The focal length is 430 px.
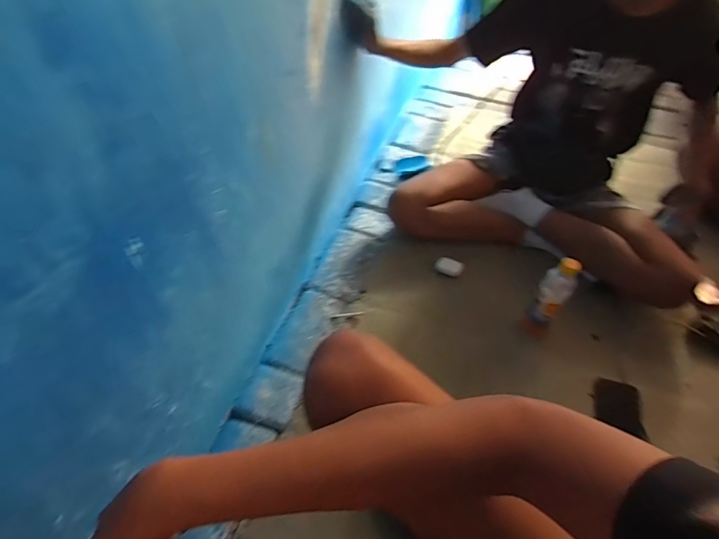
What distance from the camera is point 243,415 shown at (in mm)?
842

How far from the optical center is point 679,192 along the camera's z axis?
1.192 meters

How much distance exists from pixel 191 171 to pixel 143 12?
183mm

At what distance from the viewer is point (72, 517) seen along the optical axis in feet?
1.695

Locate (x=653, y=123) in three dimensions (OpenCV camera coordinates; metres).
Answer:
(0.885, -0.439, 1.287)

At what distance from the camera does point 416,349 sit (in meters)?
0.966

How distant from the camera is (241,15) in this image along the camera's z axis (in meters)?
0.571

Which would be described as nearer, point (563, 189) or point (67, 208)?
point (67, 208)

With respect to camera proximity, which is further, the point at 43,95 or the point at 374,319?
the point at 374,319

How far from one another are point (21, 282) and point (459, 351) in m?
0.803

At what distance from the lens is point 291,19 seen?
685 mm

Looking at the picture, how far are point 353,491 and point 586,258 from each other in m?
0.941

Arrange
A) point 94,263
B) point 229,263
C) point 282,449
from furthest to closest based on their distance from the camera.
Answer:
point 229,263 > point 94,263 > point 282,449

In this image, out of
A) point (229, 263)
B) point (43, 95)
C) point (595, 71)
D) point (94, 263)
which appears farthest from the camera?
point (595, 71)

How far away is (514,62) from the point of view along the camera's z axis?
1444 mm

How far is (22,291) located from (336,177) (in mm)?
782

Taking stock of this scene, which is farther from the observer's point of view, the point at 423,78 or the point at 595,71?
the point at 423,78

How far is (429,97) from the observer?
1681mm

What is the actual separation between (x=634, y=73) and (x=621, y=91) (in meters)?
0.044

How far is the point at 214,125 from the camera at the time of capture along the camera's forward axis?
0.572m

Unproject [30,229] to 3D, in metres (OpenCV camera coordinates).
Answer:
(-0.291, -0.035, 0.382)

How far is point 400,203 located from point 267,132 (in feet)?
1.592

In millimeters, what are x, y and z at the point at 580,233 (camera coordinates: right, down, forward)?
(530, -86, 1026)
